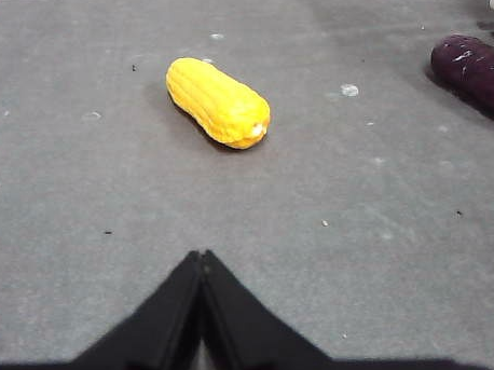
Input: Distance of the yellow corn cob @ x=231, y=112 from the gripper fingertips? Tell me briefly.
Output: Distance from the claw tips to the yellow corn cob @ x=231, y=112 is estimated at 24 centimeters.
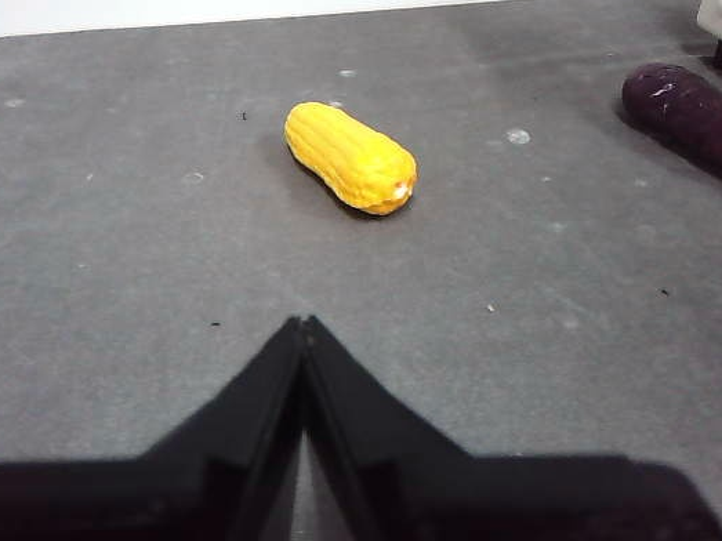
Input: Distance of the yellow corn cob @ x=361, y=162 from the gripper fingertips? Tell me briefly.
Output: Distance from the claw tips to the yellow corn cob @ x=361, y=162 is estimated at 25 centimeters.
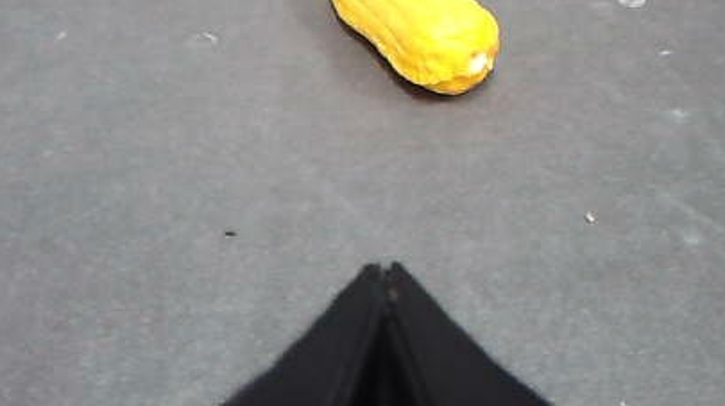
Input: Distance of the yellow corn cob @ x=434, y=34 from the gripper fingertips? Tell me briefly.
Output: Distance from the claw tips to the yellow corn cob @ x=434, y=34 is estimated at 24 centimeters.
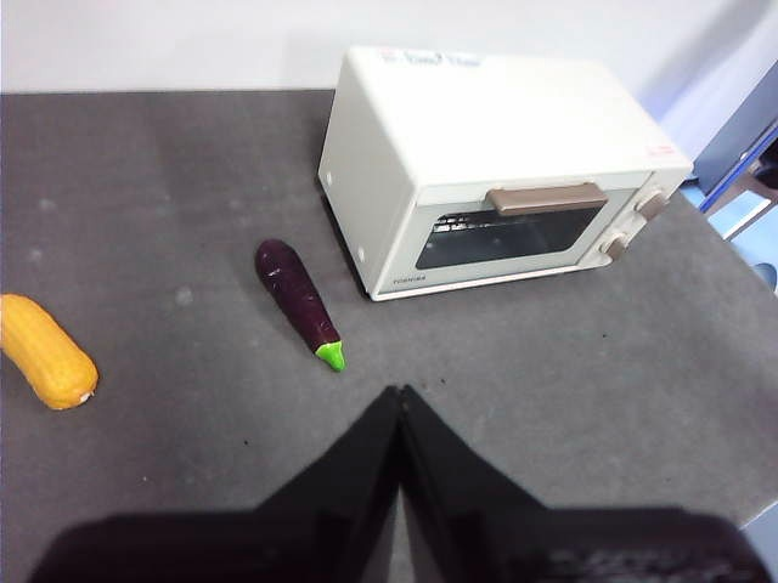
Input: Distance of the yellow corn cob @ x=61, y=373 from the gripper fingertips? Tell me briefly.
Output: Distance from the claw tips to the yellow corn cob @ x=61, y=373 is estimated at 43 centimeters.
